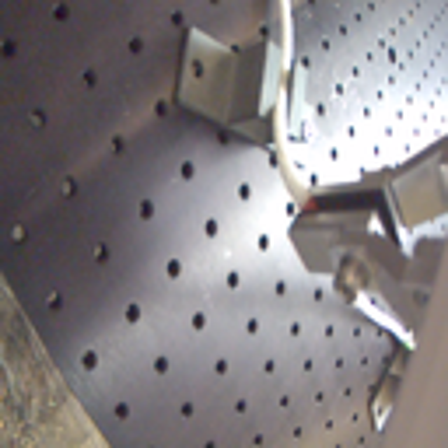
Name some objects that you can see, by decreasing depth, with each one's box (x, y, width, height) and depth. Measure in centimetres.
1. gray metal bracket: [178, 28, 126, 116], 17.8 cm
2. metal pegboard: [0, 0, 448, 448], 16.0 cm

